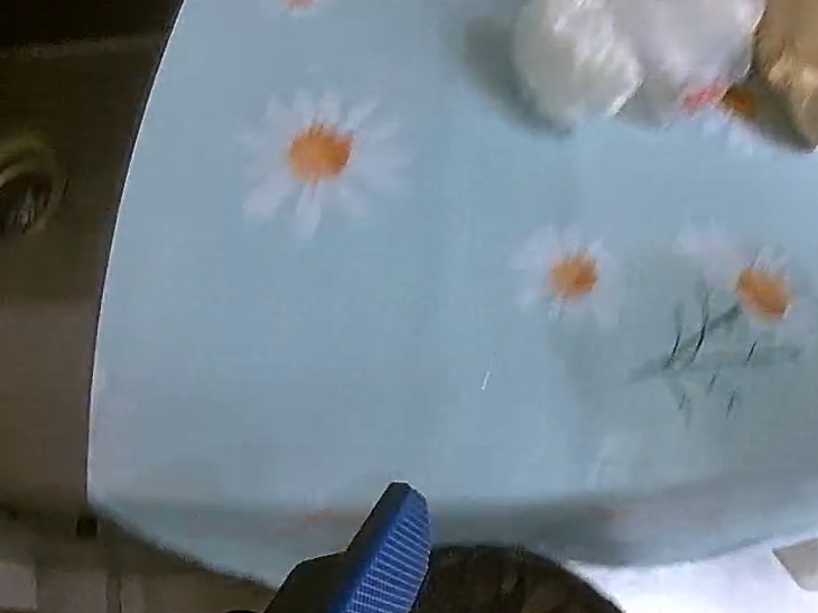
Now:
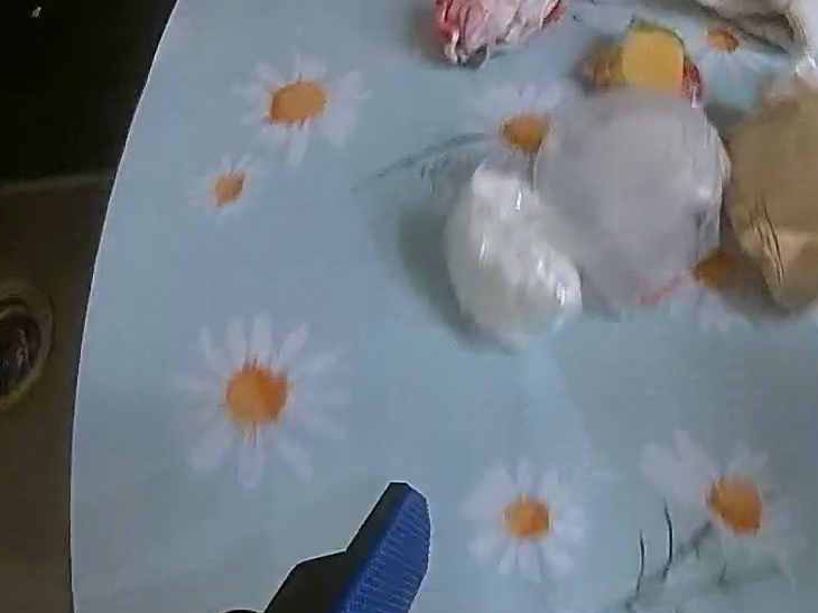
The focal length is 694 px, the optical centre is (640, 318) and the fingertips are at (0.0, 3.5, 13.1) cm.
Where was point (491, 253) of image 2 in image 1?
[565, 31]
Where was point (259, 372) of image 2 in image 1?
[324, 135]
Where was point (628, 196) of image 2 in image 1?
[679, 11]
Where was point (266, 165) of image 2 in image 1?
out of view
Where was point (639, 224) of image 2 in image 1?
[687, 33]
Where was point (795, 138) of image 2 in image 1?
out of view
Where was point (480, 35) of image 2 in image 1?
out of view
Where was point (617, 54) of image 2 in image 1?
out of view
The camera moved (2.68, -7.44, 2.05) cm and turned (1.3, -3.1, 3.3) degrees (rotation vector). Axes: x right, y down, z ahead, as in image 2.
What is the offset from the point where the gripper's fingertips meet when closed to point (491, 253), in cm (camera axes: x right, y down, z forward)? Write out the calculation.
Same point in image 1: (565, 31)
Lens distortion: too large to triangulate
Estimated depth: about 21.3 cm
Right of the camera = (x - centre x) * depth / focal length = (491 - 640) * 21.3 / 694 = -4.6 cm
Down from the camera = (y - centre y) * depth / focal length = (253 - 318) * 21.3 / 694 = -2.0 cm
Offset = (right, down, depth) - fingertips = (-4.6, -2.0, 21.3) - (0.0, 3.5, 13.1) = (-4.6, -5.5, 8.2) cm
If I closed now, would that point be between the fingertips? no
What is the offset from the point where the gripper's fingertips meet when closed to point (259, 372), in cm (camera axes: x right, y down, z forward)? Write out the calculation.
Same point in image 1: (324, 135)
Lens distortion: too large to triangulate
Estimated depth: about 21.4 cm
Right of the camera: about -13.2 cm
Down from the camera: about 1.9 cm
Offset = (right, down, depth) - fingertips = (-13.2, 1.9, 21.4) - (0.0, 3.5, 13.1) = (-13.2, -1.6, 8.3) cm
If I closed now, would that point be between the fingertips? no
